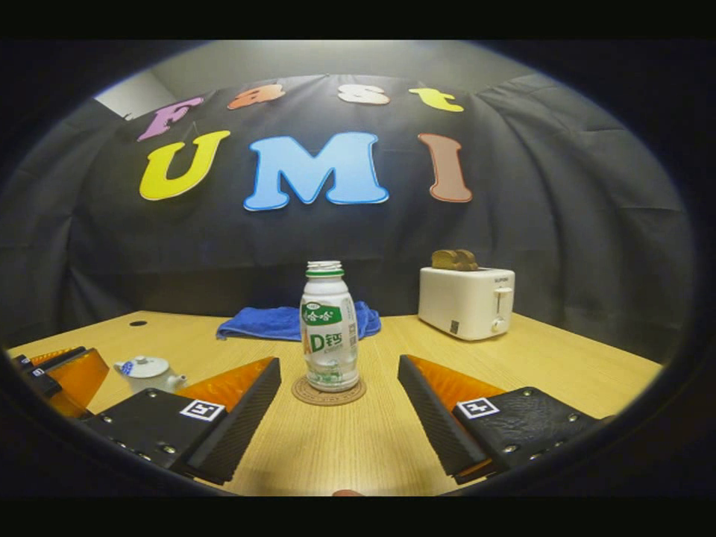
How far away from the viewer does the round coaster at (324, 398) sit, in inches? 9.5 inches
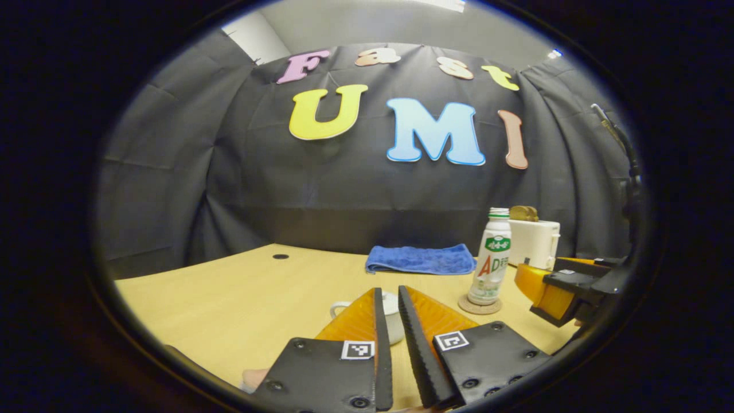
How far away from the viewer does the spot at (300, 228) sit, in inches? 28.9 inches
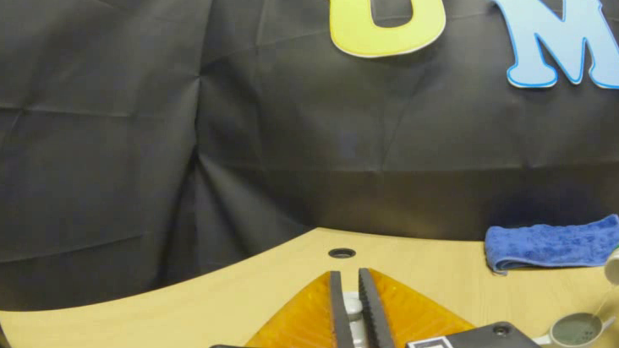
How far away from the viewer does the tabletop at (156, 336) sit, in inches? 9.4 inches
